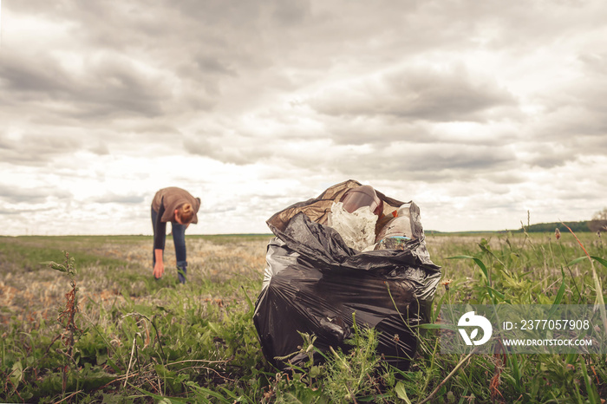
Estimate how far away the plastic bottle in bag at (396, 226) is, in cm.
242.8
